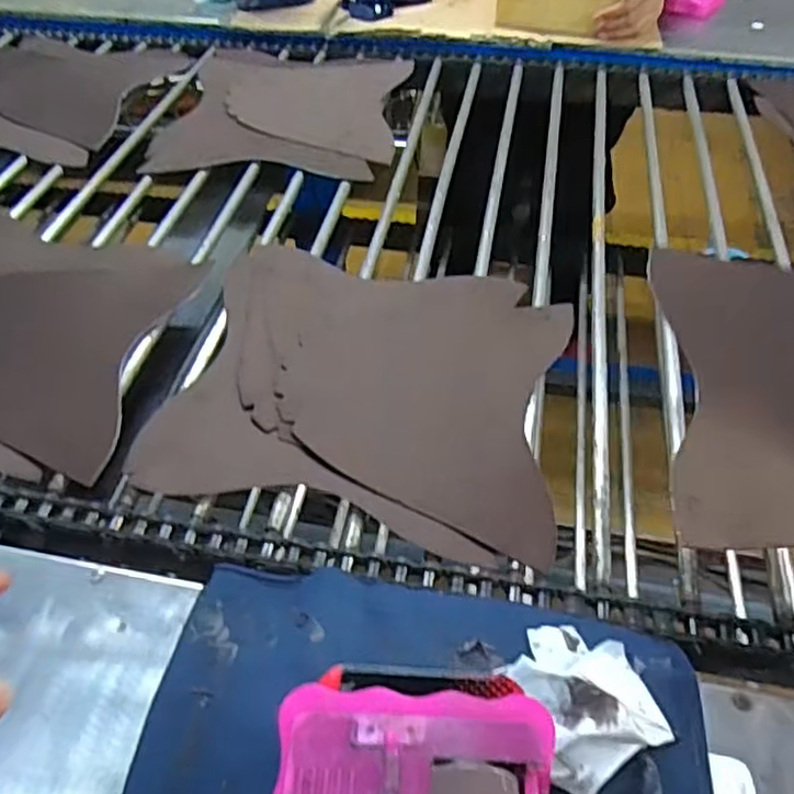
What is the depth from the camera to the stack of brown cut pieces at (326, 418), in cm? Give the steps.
Edges: (129, 450), (555, 548)
Real size parallel to the image plane: about 37.3 cm
Size in the image = sqrt((555 - 129)^2 + (548 - 450)^2) = 437 px
Focal length: about 710 px
Depth = focal length * real size / size in the image = 710 * 37.3 / 437 = 60.6 cm
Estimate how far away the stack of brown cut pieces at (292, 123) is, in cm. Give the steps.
Edges: (149, 143), (395, 150)
Real size parallel to the image plane: about 32.2 cm
Size in the image = sqrt((395 - 149)^2 + (150 - 143)^2) = 246 px
Depth = focal length * real size / size in the image = 710 * 32.2 / 246 = 92.9 cm
